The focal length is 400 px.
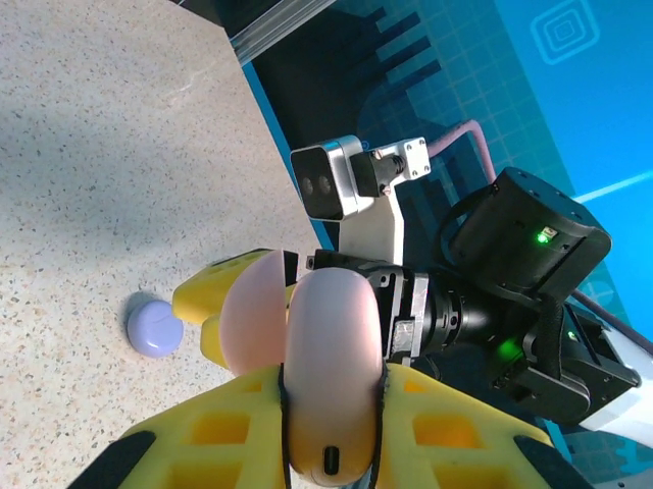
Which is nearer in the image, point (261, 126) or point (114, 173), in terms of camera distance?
point (114, 173)

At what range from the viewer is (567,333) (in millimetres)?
258

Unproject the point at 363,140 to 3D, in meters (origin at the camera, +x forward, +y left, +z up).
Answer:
(0.720, -0.068, 0.188)

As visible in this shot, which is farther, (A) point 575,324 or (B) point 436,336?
(A) point 575,324

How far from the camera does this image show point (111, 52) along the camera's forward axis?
432mm

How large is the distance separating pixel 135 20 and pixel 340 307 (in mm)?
556

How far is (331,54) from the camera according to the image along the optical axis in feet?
2.34

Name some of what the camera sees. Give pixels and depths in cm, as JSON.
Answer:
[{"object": "charging case", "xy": [329, 357], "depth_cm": 7.6}]

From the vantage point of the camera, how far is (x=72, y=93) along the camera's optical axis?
1.207 feet

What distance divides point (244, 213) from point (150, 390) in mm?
272

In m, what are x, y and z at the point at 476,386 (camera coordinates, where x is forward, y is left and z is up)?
(0.719, -0.274, -0.260)

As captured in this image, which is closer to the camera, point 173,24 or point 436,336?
point 436,336

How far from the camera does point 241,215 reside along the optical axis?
1.743 ft

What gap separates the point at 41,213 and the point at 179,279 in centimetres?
13.2

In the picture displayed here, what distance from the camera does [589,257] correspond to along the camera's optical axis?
0.713 feet

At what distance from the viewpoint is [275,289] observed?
0.15 meters

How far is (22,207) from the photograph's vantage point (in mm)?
291

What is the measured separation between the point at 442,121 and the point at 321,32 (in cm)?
27.2
